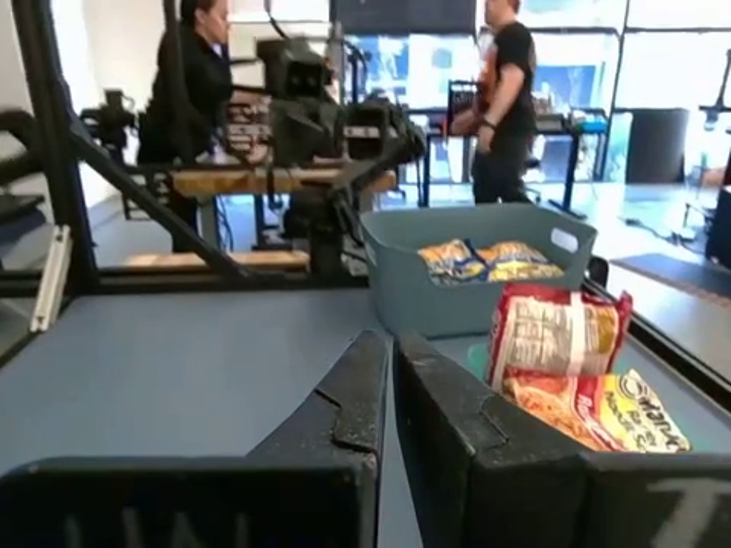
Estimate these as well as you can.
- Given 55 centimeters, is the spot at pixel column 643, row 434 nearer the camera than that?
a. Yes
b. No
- a
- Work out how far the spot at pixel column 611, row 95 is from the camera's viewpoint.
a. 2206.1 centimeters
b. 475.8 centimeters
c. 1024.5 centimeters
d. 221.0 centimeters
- b
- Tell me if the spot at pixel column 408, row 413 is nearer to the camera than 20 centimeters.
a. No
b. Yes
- b
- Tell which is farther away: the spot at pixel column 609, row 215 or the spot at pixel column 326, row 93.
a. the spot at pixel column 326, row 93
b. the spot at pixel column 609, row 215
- b
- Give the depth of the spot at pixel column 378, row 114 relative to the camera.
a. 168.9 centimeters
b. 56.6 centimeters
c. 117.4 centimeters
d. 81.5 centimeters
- b
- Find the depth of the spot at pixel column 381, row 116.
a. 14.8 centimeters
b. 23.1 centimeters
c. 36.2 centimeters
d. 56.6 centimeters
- d
